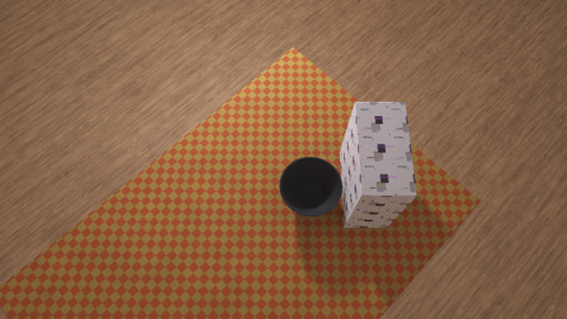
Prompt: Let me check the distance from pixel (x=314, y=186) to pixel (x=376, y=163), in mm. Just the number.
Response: 265

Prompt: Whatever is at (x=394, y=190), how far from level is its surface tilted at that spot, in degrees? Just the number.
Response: 0

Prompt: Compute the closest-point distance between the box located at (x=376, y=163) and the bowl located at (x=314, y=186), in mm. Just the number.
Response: 7

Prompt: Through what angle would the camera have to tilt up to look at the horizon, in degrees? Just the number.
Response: 67

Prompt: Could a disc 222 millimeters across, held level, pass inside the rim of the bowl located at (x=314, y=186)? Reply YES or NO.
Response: NO.

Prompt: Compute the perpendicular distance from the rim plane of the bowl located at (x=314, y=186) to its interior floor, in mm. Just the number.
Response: 59

